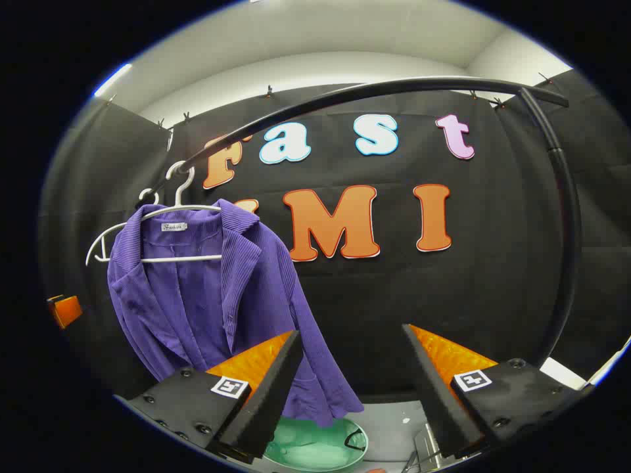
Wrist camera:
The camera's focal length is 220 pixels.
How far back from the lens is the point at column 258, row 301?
32.4 cm
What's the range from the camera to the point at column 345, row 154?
80.4 cm
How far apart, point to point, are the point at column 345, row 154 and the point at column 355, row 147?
5.8 cm
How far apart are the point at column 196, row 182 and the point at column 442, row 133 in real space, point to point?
123.4 cm
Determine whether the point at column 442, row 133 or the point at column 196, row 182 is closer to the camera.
the point at column 442, row 133
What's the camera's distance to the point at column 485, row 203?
68.9 cm
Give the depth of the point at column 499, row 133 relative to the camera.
63.7 cm
